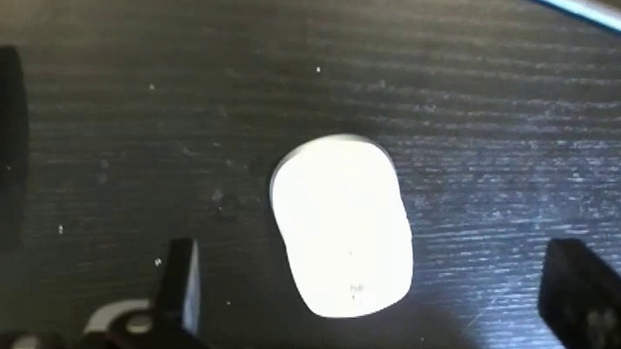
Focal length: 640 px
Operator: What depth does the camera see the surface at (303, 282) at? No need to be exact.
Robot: 32 cm
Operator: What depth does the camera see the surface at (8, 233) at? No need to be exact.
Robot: 32 cm
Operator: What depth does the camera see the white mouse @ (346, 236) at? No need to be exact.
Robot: 31 cm
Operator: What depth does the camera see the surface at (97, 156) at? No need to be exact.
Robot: 31 cm
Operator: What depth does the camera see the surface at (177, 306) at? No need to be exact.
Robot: 12 cm
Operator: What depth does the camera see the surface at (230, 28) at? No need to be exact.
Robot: 30 cm
